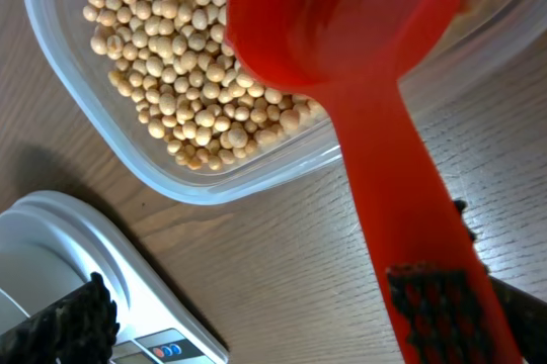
Looking down the gripper's axis, the fingertips are behind the scale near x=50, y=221 by 13.7 cm.
Taken left-right from the claw, the scale is located 16.0 cm to the left.
